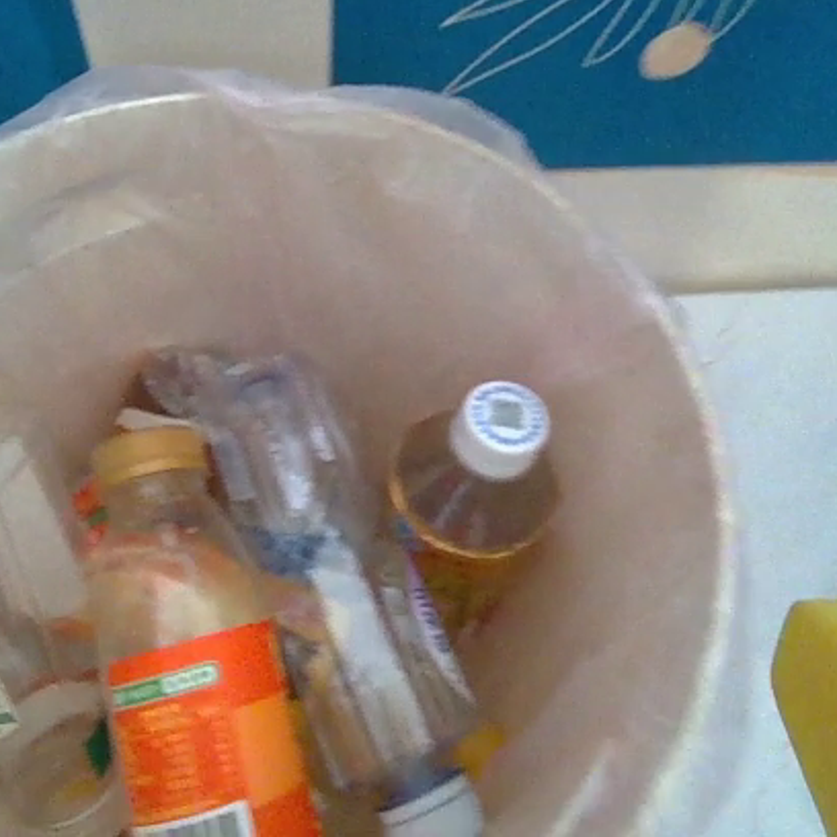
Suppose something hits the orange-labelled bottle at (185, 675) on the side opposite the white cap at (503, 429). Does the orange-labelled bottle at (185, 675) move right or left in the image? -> right
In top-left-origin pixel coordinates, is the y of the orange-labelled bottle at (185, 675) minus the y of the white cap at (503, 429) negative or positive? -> positive
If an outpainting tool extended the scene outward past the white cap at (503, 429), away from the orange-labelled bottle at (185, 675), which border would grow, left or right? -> right
